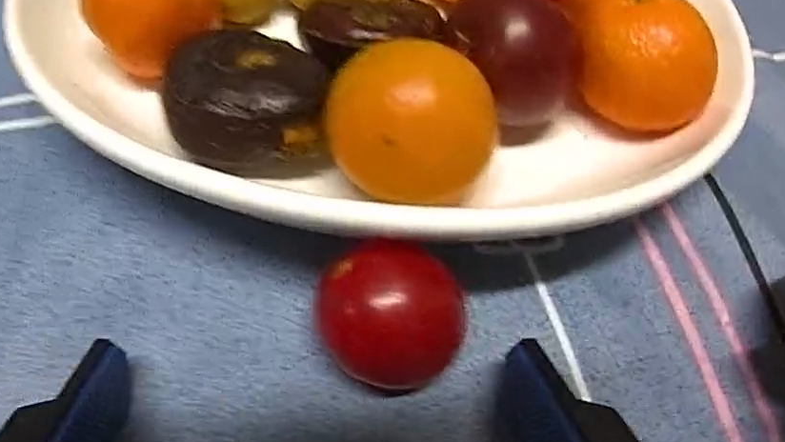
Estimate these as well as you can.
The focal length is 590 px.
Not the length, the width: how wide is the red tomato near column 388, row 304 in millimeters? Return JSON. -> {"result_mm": 28}
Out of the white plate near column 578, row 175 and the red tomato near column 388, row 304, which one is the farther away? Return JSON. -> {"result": "white plate"}
